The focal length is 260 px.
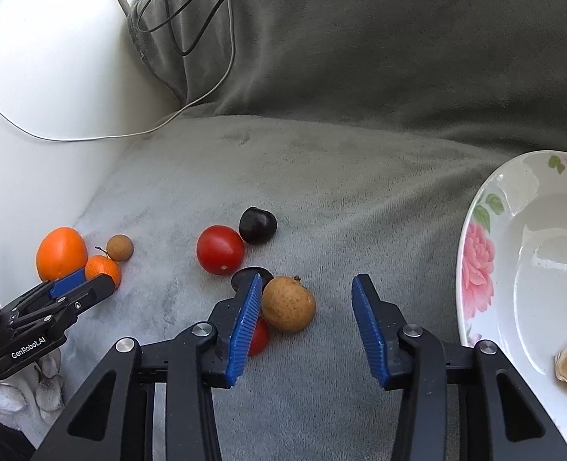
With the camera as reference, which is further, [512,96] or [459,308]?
[512,96]

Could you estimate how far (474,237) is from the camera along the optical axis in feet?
0.329

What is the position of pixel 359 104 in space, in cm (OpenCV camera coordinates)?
(7.1, -11.9, 22.3)

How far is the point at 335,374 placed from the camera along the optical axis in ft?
0.386

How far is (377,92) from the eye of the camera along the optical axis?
20.2 centimetres

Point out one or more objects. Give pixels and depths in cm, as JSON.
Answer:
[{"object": "round speckled tan longan", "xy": [288, 304], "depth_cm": 12.5}]

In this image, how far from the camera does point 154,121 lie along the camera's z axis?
0.373m

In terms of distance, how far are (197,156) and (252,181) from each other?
0.091m

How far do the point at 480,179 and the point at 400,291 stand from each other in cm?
9.4

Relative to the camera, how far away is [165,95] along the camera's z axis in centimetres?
36.8

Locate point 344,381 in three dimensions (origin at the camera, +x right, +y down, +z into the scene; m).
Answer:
(0.029, 0.076, 0.114)

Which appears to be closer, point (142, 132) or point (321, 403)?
point (321, 403)

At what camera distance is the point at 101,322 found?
0.187 m

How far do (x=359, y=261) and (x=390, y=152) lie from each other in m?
0.090

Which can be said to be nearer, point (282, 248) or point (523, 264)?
point (523, 264)

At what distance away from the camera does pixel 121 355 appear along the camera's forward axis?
64mm

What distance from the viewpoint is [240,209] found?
19.9cm

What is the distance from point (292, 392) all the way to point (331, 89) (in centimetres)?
24.4
